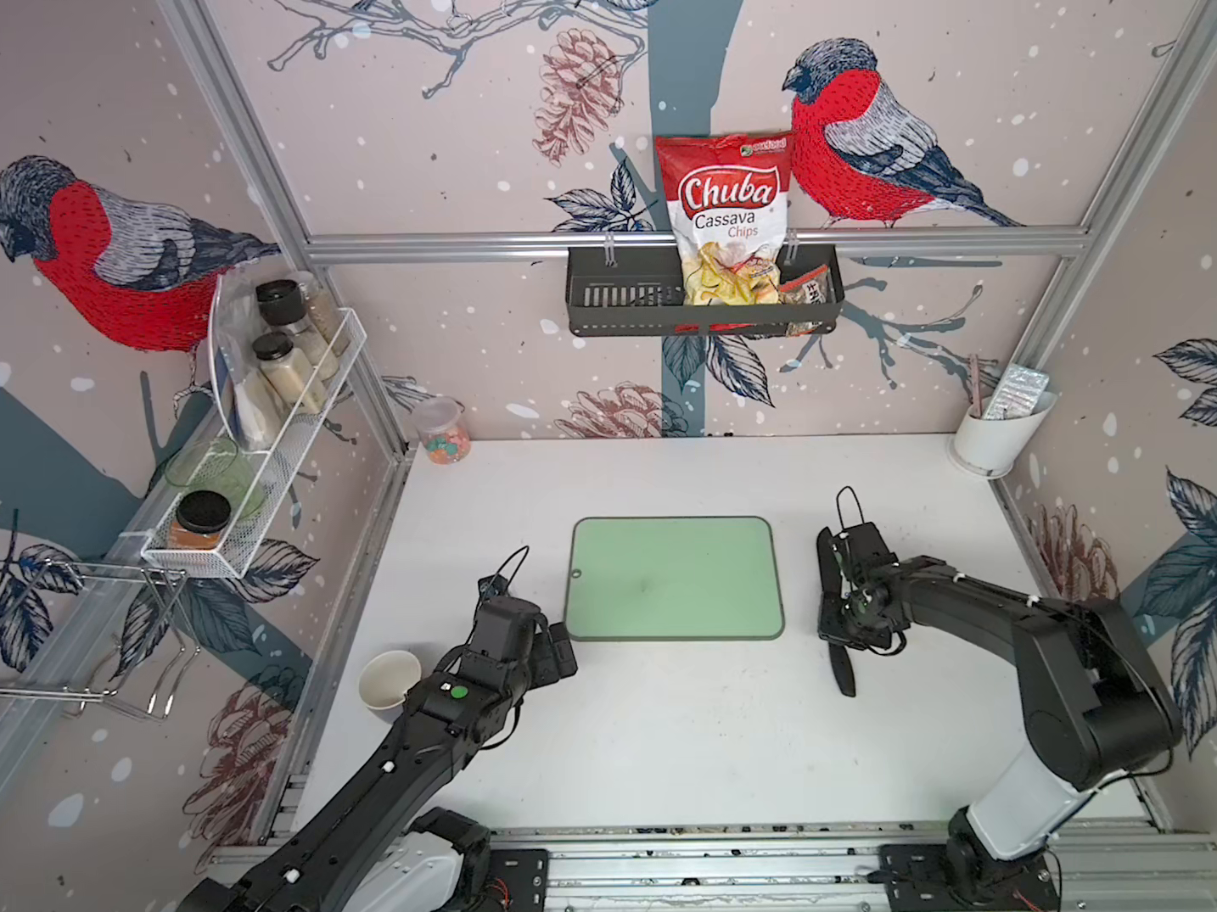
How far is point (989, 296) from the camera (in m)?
1.063
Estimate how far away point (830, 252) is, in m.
0.918
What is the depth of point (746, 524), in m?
1.081
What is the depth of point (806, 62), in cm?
80.2
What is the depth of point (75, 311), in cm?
61.8
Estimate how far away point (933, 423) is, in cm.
121.8
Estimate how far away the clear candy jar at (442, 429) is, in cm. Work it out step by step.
Edges: (435, 394), (449, 464)
Real size: about 13.5 cm
Apparent size = sqrt((449 - 435)^2 + (464 - 394)^2) = 71 px
Focal length: about 620 px
Distance = focal length * real size / apparent size = 620 * 13.5 / 71 = 117.9 cm
